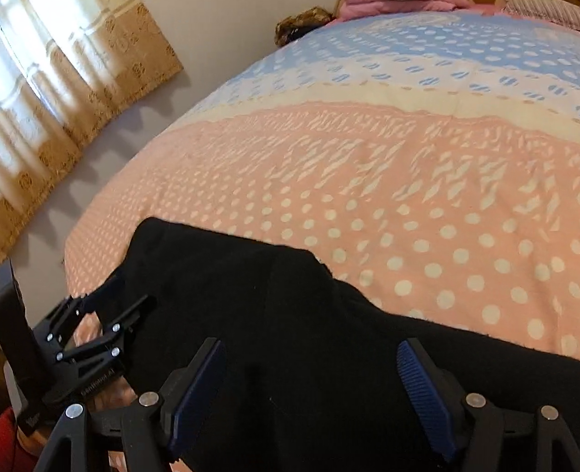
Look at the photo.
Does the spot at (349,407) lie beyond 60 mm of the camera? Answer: Yep
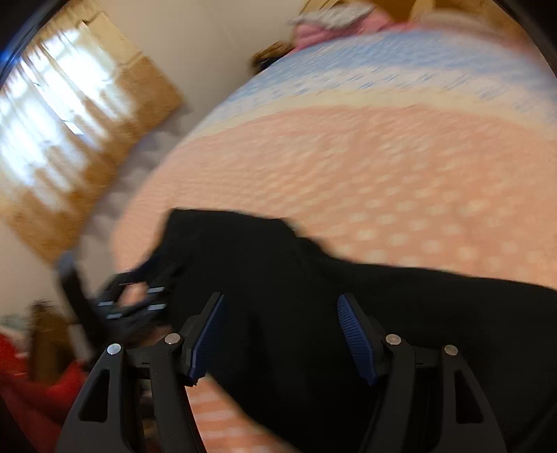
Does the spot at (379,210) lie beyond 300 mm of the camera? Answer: Nope
